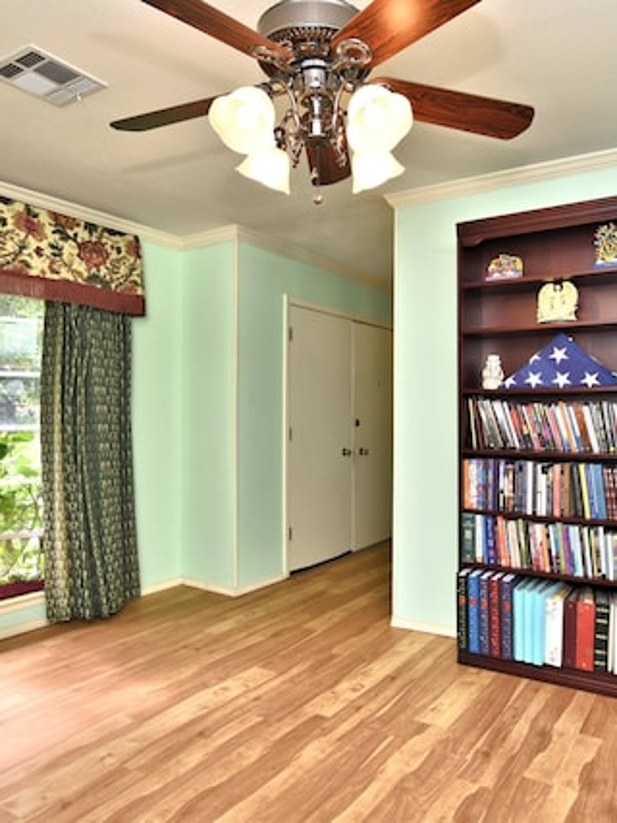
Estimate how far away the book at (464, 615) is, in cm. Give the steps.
Edges: (464, 570), (461, 650)
Actual span ≈ 37.7 cm
Span in pixels = √((464 − 461)² + (650 − 570)²) = 80 px
Focal length ≈ 620 px
Distance = focal length × actual span ÷ span in pixels = 620 × 37.7 ÷ 80 = 292.2 cm
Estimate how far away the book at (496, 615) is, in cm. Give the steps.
Edges: (495, 576), (495, 657)
Actual span ≈ 37.4 cm
Span in pixels = 657 − 576 = 81 px
Distance = focal length × actual span ÷ span in pixels = 620 × 37.4 ÷ 81 = 286.3 cm
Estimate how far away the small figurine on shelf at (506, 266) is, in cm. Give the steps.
Edges: (486, 266), (523, 266)
Actual span ≈ 17.5 cm
Span in pixels = 523 − 486 = 37 px
Distance = focal length × actual span ÷ span in pixels = 620 × 17.5 ÷ 37 = 293.2 cm
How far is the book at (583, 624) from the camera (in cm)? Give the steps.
Edges: (586, 588), (584, 670)
Actual span ≈ 35.0 cm
Span in pixels = √((586 − 584)² + (670 − 588)²) = 82 px
Distance = focal length × actual span ÷ span in pixels = 620 × 35.0 ÷ 82 = 264.6 cm
